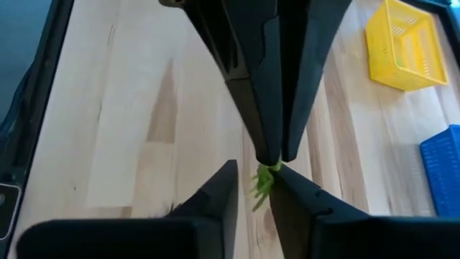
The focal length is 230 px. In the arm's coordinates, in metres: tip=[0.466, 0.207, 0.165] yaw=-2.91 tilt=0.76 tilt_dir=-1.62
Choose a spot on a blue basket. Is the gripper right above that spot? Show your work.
Blue basket: pixel (440, 148)
Where the gripper would land: (256, 169)
Offset right in the image ≈ 0.360 m
Offset up in the image ≈ 0.080 m
Image right, in the arm's axes = (cos(yaw), sin(yaw)) = (cos(-2.91), sin(-2.91)) = (-0.973, -0.230)
Image up, in the arm's axes = (-sin(yaw), cos(yaw)) = (0.230, -0.973)
Move = offset right × image right + offset up × image up = 0.360 × (-0.973, -0.230) + 0.080 × (0.230, -0.973) = (-0.332, -0.161) m
New position = tip + move = (0.466, 0.207) + (-0.332, -0.161) = (0.134, 0.046) m
Length of the move = √((-0.332)² + (-0.161)²) = 0.369 m
Lined up (within 0.02 m)? 0.369 ≥ 0.02, so no
